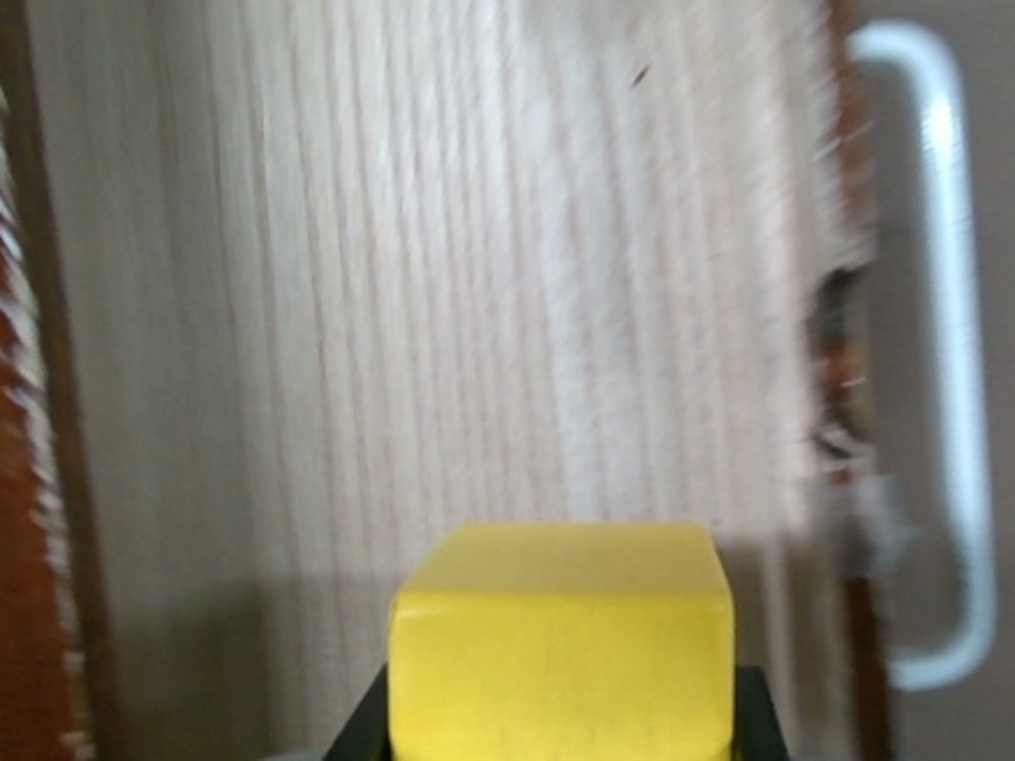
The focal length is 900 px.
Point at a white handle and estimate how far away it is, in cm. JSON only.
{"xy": [905, 49], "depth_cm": 22.2}
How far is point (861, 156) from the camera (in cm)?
18.9
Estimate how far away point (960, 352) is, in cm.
22.6
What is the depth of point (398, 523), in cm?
25.9
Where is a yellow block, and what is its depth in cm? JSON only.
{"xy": [562, 653], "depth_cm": 13.9}
